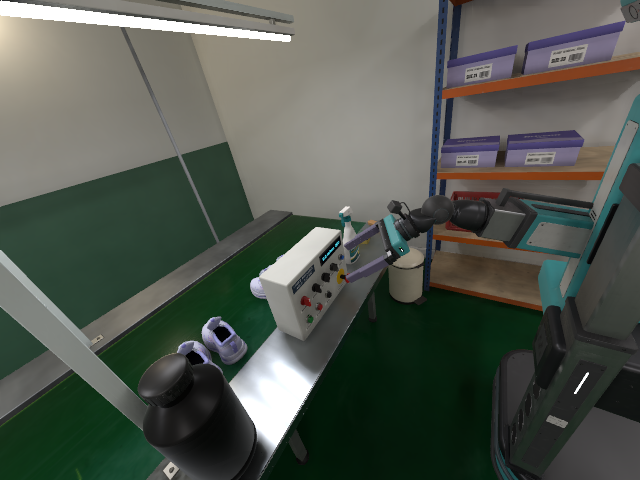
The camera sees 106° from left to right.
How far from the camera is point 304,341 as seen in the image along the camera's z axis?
2.700ft

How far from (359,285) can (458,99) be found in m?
1.44

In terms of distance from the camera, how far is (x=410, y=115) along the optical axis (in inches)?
69.49

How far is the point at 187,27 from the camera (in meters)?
0.78

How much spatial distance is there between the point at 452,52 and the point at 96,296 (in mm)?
3213

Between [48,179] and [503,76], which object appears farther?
[48,179]

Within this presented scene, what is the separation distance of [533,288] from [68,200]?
11.236 ft

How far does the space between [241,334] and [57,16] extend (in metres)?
0.98

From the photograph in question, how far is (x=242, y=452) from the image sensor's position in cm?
52.7

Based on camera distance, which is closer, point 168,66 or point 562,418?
point 562,418

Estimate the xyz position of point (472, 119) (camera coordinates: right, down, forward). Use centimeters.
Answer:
(99.8, -78.9, 159.1)

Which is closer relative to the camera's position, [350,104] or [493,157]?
[493,157]

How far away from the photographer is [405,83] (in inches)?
66.26

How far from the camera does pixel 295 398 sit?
0.67m

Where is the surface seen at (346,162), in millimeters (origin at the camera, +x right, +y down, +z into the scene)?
(242, -709, 2223)

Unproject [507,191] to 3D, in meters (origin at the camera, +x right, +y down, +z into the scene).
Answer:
(0.420, -0.109, 0.545)

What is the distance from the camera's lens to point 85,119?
187.1 cm

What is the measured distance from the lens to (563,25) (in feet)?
3.99

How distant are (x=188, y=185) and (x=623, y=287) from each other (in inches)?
117.20

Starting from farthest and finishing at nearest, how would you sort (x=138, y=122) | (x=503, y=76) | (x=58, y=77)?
(x=138, y=122)
(x=58, y=77)
(x=503, y=76)

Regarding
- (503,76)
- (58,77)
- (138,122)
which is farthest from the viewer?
(138,122)

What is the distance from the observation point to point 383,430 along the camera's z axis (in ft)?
3.92

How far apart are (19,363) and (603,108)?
13.216 ft
